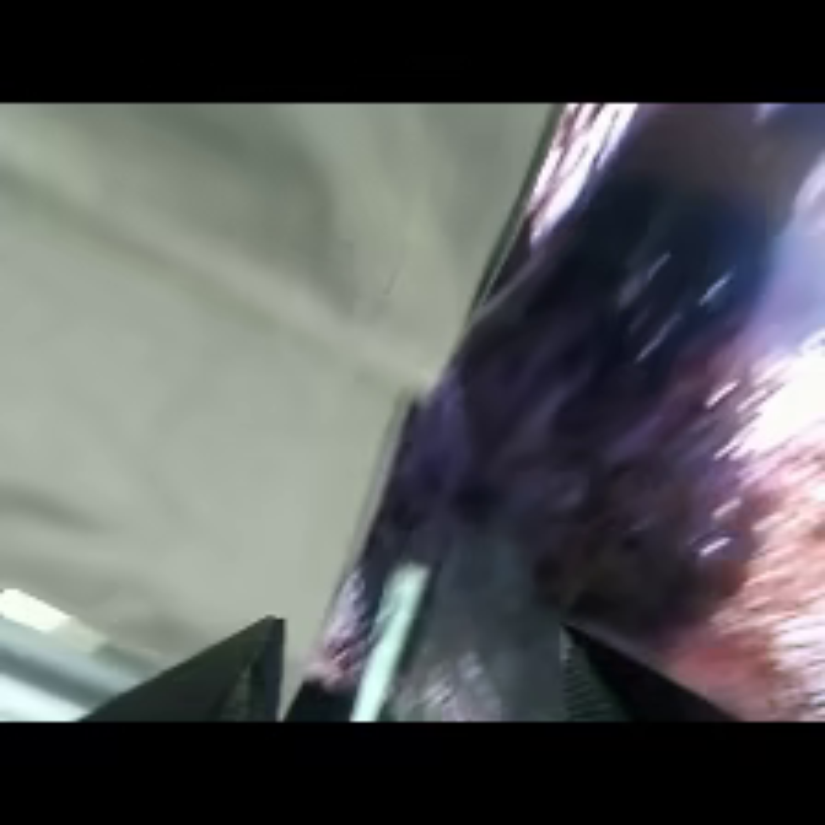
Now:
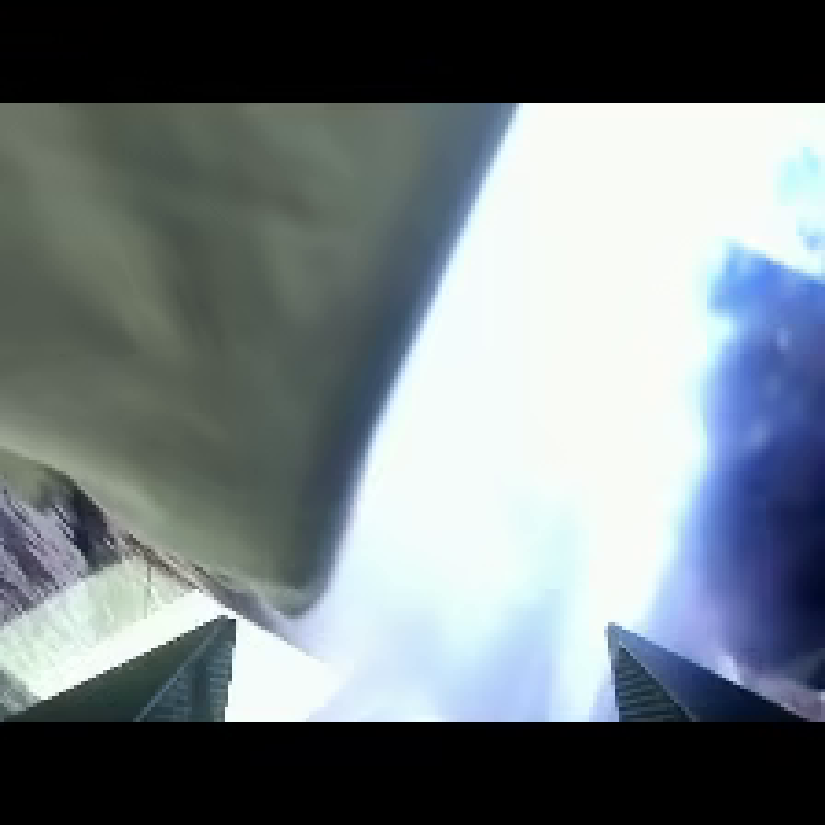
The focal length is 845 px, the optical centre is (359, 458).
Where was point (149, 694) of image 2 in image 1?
on the gripper
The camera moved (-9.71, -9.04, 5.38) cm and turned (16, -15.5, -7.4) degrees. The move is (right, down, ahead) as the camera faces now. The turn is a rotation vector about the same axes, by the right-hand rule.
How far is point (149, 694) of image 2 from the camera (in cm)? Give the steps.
Match in image 1: it moves with the camera, so can't triangulate
Depth by eye ≈ 12.5 cm
